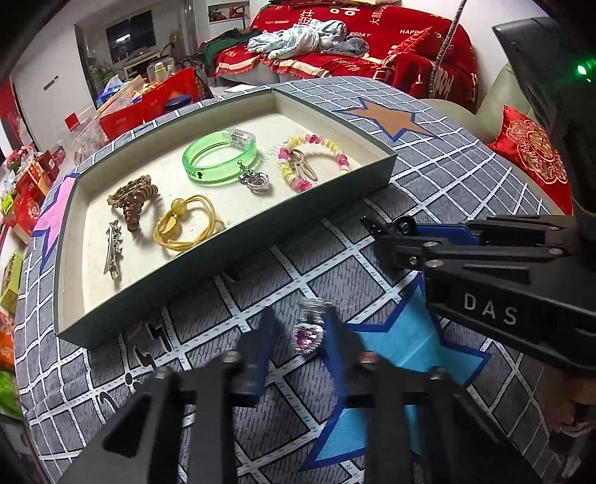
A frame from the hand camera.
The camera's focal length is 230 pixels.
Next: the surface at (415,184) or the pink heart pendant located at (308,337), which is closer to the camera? pink heart pendant located at (308,337)
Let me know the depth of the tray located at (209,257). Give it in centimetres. 12.3
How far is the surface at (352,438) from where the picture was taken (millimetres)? 90
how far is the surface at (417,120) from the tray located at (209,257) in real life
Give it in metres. 0.369
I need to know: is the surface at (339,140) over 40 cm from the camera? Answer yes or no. No
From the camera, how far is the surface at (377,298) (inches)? 5.3
